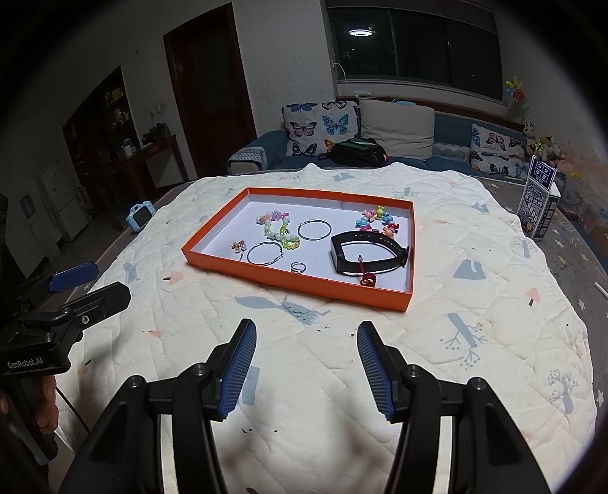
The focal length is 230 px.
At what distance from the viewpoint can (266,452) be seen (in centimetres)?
13.4

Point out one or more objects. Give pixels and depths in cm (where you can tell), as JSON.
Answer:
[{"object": "colourful bead bracelet", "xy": [379, 216]}, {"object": "black band", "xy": [366, 254]}, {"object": "gold charm", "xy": [238, 246], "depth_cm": 33.3}, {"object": "green bead bracelet", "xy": [279, 230]}, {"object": "orange tray", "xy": [288, 281], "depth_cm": 25.0}, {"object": "printed box", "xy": [539, 202]}]

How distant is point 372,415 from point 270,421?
0.265 feet

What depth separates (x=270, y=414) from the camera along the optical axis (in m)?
0.158

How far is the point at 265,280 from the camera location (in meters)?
0.265

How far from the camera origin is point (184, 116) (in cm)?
189.6

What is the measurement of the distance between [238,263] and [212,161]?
253.8cm

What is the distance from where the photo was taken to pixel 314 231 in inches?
13.30

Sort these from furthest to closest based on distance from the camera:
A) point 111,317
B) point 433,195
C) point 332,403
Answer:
1. point 433,195
2. point 111,317
3. point 332,403

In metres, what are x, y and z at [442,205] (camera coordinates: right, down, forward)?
(0.242, -0.101, 0.352)

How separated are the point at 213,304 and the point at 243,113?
7.308ft

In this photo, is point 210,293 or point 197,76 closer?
point 210,293

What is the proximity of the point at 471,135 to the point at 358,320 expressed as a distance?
2.120 meters

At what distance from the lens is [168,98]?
1.763m

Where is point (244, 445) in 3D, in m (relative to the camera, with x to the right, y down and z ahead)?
(-0.048, 0.144, 0.138)

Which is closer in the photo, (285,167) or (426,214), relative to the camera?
(426,214)

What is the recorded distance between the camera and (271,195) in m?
0.412

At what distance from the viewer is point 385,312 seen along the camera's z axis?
0.223m
